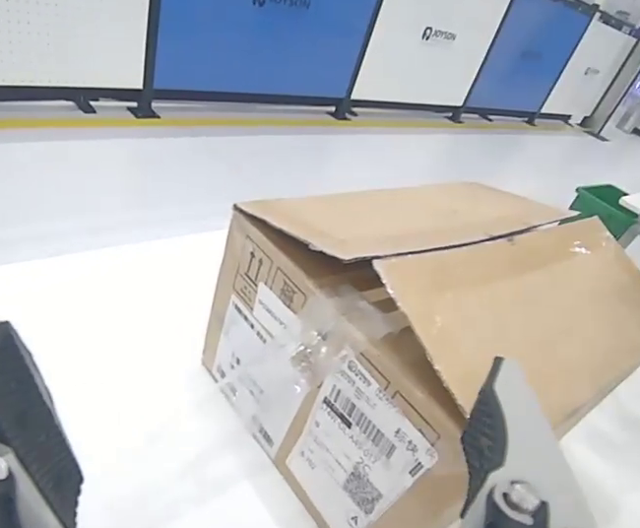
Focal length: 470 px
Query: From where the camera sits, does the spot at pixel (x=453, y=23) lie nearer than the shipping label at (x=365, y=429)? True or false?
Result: false
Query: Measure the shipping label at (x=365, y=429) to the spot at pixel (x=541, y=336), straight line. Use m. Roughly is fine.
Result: My estimate is 0.12 m.
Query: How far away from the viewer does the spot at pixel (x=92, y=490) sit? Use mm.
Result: It's roughly 292 mm from the lens.
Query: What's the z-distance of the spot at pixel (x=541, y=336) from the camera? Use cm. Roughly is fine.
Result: Looks like 30 cm.
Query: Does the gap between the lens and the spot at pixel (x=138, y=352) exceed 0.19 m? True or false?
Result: true
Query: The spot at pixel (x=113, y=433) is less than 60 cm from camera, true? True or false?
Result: true
